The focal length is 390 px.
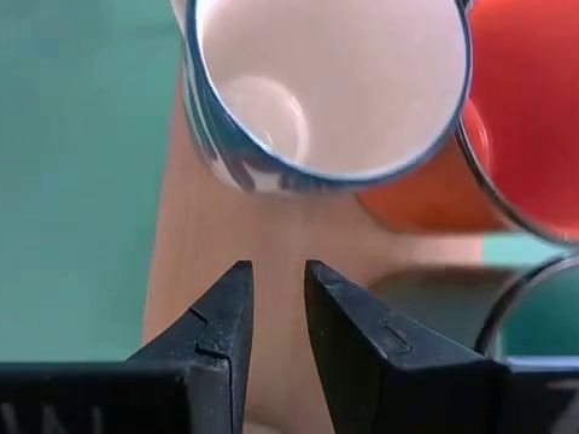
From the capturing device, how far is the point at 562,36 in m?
0.19

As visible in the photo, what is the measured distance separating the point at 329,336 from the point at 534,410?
2.01 inches

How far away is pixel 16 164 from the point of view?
29.1 cm

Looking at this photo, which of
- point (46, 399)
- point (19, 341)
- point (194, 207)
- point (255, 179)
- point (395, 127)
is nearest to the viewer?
point (46, 399)

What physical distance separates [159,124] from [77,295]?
159mm

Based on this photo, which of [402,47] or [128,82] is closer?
[402,47]

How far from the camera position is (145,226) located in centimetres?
32.0

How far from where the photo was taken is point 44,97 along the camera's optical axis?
30.2 cm

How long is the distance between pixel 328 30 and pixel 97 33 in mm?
270

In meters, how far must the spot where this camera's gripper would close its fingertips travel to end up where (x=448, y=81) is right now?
0.08

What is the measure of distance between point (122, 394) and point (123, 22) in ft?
1.23

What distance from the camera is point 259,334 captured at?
20.1cm

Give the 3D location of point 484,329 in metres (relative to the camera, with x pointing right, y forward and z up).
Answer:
(0.064, 0.136, -0.037)

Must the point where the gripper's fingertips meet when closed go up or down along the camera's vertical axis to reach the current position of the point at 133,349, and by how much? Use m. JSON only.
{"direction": "down", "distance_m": 0.090}

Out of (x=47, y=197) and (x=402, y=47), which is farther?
(x=47, y=197)

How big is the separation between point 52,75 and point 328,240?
27.0 cm

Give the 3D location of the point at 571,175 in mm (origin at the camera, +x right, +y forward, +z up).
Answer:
(130, 195, 19)

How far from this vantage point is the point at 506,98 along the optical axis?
22.5cm

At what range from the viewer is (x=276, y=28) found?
14.1cm

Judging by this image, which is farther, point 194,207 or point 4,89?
point 4,89

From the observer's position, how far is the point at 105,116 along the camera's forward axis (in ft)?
1.04

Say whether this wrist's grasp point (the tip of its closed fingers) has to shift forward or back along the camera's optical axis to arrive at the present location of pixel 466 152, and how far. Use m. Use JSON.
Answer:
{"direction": "forward", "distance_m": 0.026}

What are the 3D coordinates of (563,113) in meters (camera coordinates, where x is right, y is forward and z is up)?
(0.133, 0.204, 0.050)

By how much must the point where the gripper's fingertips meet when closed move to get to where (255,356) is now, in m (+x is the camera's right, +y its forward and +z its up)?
(-0.017, 0.090, -0.053)

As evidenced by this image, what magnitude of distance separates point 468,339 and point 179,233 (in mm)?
132

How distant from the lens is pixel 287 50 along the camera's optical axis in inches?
5.87

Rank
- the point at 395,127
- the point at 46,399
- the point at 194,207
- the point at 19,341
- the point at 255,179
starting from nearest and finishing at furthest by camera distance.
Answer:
1. the point at 46,399
2. the point at 255,179
3. the point at 395,127
4. the point at 194,207
5. the point at 19,341
